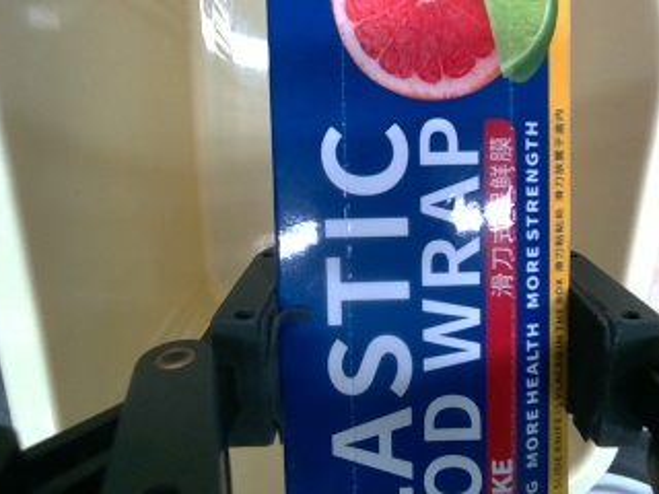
* **the plastic wrap box located at (419, 268) depth estimate:** 7.9 cm
* **the surface at (52, 99) depth estimate:** 12.1 cm
* **the surface at (400, 58) depth estimate:** 7.6 cm
* **the surface at (610, 112) depth estimate:** 12.2 cm
* **the surface at (394, 287) depth estimate:** 7.9 cm
* **the surface at (338, 36) depth estimate:** 7.6 cm
